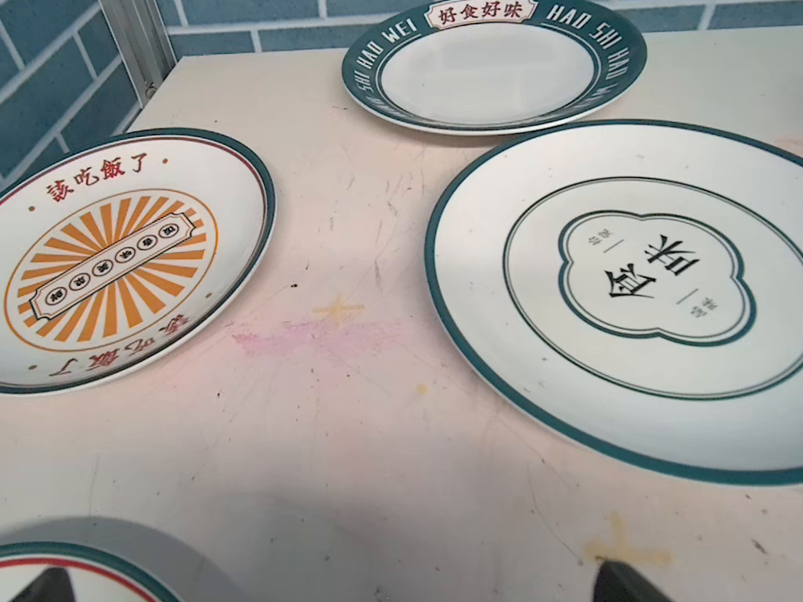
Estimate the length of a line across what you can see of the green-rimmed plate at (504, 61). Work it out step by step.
True span ≈ 18.4 cm
Edge pixels: (342, 69), (646, 57)
Span in pixels = √((646 - 342)² + (69 - 57)²) = 304 px
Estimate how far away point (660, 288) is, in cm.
22.4
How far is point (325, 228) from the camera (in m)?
0.280
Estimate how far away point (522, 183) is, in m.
0.272
